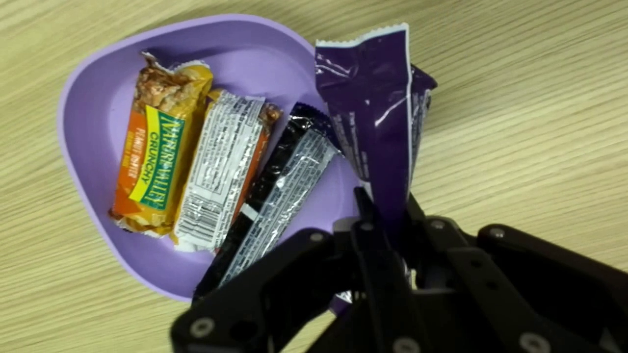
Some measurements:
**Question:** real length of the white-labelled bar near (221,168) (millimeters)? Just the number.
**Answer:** 109

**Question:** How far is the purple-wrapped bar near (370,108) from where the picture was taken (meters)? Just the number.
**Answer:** 0.125

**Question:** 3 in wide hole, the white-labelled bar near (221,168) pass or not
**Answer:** Yep

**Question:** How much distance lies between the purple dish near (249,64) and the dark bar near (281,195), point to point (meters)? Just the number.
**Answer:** 0.087

